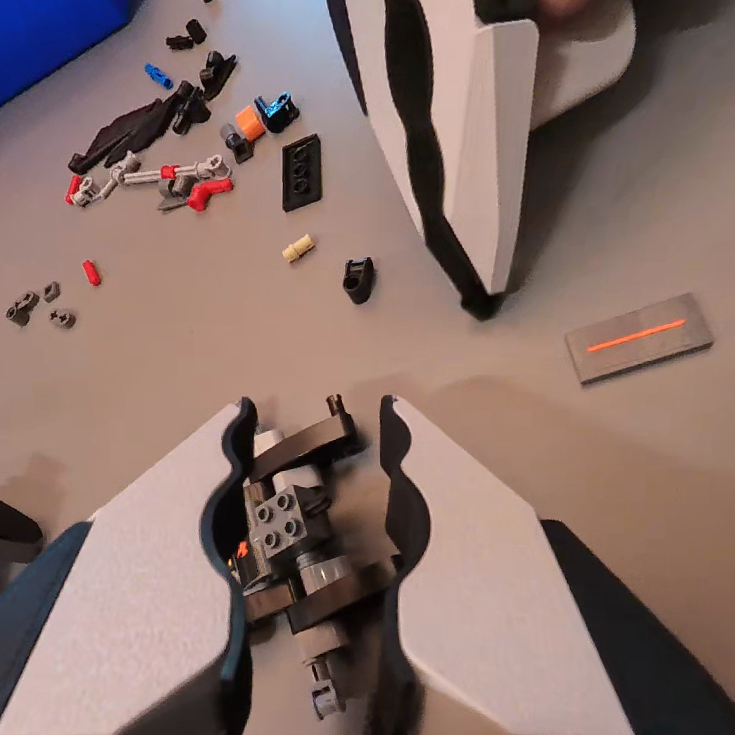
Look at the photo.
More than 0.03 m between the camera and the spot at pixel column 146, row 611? Yep
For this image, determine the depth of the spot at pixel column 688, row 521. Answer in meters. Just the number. 0.142
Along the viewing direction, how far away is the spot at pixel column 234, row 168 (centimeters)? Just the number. 26.7
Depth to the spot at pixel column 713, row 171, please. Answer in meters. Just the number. 0.183
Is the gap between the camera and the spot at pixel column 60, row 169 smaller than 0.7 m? Yep
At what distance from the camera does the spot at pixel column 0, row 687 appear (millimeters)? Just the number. 58
